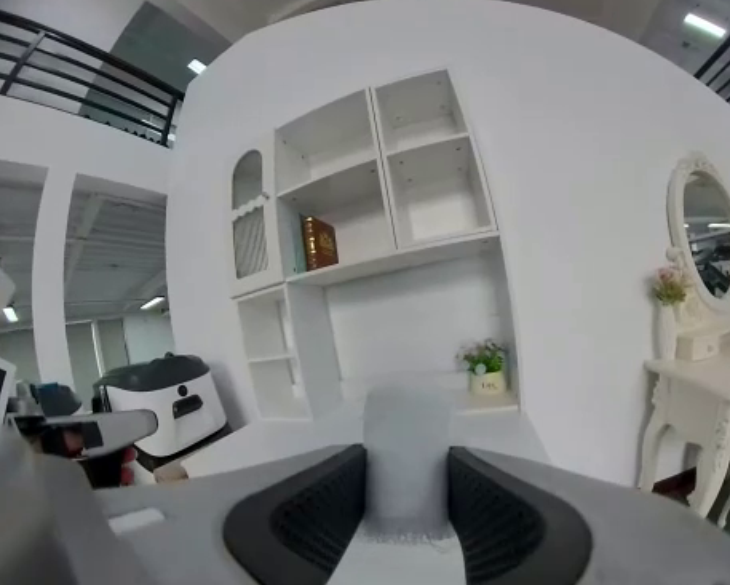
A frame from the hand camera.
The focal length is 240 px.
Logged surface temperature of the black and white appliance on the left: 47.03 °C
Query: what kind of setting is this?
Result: indoor space with white furniture against a white wall
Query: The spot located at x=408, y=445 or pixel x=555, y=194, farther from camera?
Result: pixel x=555, y=194
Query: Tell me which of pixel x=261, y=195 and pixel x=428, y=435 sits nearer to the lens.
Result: pixel x=428, y=435
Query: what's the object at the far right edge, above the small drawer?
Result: an oval mirror with an ornate frame
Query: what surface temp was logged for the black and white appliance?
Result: The logged surface temperature is 47.03 °C.
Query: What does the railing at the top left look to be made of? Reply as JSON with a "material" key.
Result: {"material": "metal"}
